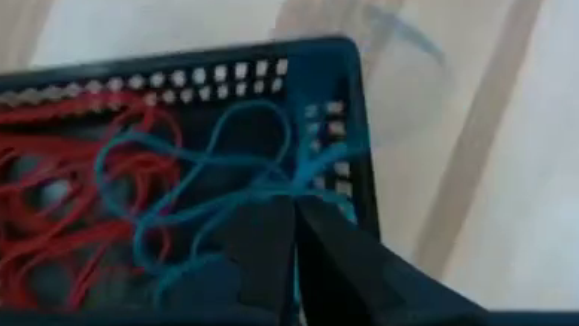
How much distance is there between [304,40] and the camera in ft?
0.473

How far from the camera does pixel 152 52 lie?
0.633ft

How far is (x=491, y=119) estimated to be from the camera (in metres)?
0.212

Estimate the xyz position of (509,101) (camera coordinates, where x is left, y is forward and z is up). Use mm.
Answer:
(-94, 212, 26)

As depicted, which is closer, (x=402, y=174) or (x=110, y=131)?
(x=110, y=131)

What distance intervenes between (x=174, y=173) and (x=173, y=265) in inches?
1.49

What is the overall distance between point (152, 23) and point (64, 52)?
0.038 metres

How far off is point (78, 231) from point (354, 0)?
148 millimetres

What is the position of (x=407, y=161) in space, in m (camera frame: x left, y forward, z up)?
(-0.049, 0.209, 0.001)

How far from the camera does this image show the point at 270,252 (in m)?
0.077

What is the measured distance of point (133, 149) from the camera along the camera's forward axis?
188 millimetres

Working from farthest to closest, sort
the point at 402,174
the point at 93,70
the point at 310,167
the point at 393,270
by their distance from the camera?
the point at 402,174
the point at 310,167
the point at 93,70
the point at 393,270

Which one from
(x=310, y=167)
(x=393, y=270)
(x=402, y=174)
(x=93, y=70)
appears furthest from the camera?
(x=402, y=174)

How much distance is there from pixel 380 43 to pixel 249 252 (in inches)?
5.87

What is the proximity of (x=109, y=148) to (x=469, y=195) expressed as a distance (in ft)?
0.497

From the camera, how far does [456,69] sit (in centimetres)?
20.8

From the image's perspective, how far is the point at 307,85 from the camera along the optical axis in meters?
0.171

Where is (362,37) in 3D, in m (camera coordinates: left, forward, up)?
(-0.030, 0.203, 0.053)

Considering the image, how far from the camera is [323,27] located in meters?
0.200

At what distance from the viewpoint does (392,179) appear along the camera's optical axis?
20.9 cm

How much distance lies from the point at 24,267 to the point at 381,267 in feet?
0.543

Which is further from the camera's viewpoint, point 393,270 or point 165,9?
point 165,9

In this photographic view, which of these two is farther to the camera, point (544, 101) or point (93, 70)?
point (544, 101)
